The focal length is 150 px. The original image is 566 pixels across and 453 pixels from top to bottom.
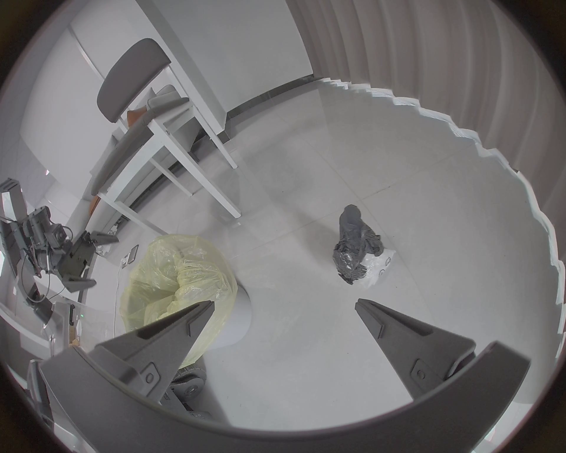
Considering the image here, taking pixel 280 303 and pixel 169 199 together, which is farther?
pixel 169 199

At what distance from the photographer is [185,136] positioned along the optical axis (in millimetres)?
1029

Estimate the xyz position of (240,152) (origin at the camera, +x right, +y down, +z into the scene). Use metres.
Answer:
(-0.278, -0.485, 0.920)

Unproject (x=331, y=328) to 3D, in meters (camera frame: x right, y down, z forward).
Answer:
(0.115, 0.238, 0.311)

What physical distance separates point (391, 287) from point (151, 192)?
7.088ft

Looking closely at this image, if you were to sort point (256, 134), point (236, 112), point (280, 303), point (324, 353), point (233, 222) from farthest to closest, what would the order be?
point (236, 112) > point (256, 134) > point (233, 222) > point (280, 303) > point (324, 353)

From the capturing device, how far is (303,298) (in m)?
0.372

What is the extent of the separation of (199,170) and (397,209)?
0.609 meters

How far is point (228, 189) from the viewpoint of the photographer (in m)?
0.747

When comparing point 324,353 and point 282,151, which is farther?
point 282,151

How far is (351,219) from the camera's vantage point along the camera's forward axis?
24.9cm

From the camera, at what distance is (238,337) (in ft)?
1.170

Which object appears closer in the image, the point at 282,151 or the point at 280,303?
the point at 280,303

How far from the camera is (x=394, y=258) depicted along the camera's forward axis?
0.331 metres

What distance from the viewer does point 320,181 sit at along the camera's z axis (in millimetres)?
546

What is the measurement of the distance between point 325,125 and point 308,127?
0.098 meters

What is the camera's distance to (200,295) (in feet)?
0.688

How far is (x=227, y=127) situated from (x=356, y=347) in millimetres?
1902

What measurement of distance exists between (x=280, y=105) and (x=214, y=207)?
1.174 metres

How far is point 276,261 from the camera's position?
45.3 cm

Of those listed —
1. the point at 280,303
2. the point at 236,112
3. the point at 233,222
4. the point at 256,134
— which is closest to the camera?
the point at 280,303

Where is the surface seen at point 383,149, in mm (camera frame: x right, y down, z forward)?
(411, -315, 512)

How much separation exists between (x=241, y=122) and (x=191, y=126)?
1.597 ft
